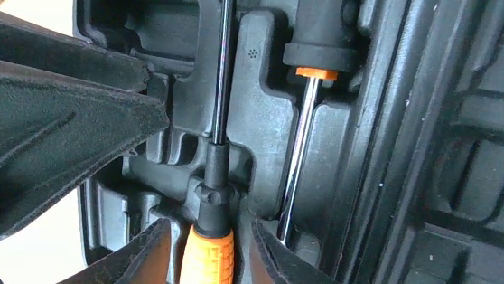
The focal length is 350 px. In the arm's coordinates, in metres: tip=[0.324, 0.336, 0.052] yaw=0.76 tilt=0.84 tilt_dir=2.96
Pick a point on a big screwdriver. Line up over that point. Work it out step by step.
Big screwdriver: at (322, 49)
Going straight down, the gripper lands at: (224, 220)
Offset right in the picture: about 0.044 m
Offset up in the picture: about 0.068 m
Picture right, in the arm's axes = (cos(yaw), sin(yaw)) = (cos(0.76), sin(0.76)) = (0.725, 0.689)
Picture up, in the arm's axes = (-sin(yaw), cos(yaw)) = (-0.689, 0.725)
Move = offset right * picture right + offset up * picture up = 0.044 * (0.725, 0.689) + 0.068 * (-0.689, 0.725) = (-0.015, 0.080) m
New position = tip + move = (0.324, 0.336) + (-0.015, 0.080) = (0.309, 0.416) m
Length of the move = sqrt((-0.015)^2 + 0.080^2) = 0.081 m
Lined up to begin with (within 0.02 m)? 0.081 >= 0.02, so no
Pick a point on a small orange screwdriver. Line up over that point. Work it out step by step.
Small orange screwdriver: at (205, 283)
Going straight down, the gripper lands at: (224, 220)
Offset right in the picture: about -0.007 m
Offset up in the picture: about -0.031 m
Picture right, in the arm's axes = (cos(yaw), sin(yaw)) = (cos(0.76), sin(0.76)) = (0.725, 0.689)
Picture up, in the arm's axes = (-sin(yaw), cos(yaw)) = (-0.689, 0.725)
Move = offset right * picture right + offset up * picture up = -0.007 * (0.725, 0.689) + (-0.031) * (-0.689, 0.725) = (0.016, -0.027) m
New position = tip + move = (0.324, 0.336) + (0.016, -0.027) = (0.340, 0.309) m
Length of the move = sqrt(0.016^2 + (-0.027)^2) = 0.031 m
Lined up to begin with (within 0.02 m)? 0.031 >= 0.02, so no
